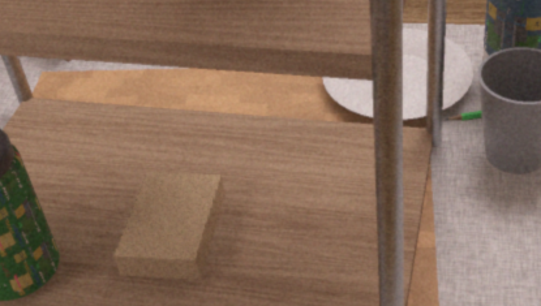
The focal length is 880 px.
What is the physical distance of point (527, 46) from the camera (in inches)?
35.64

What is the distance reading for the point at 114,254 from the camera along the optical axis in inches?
32.28

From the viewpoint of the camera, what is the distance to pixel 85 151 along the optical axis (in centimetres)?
93.2

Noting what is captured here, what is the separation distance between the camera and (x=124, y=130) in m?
0.95

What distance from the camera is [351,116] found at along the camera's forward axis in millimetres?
958

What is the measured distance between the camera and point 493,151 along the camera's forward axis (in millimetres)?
862

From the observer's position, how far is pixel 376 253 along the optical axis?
787 mm

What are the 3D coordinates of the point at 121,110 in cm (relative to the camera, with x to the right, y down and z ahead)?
(-16.2, -4.7, 97.8)

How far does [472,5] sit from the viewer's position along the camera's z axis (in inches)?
104.24

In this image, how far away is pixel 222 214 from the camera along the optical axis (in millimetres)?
844
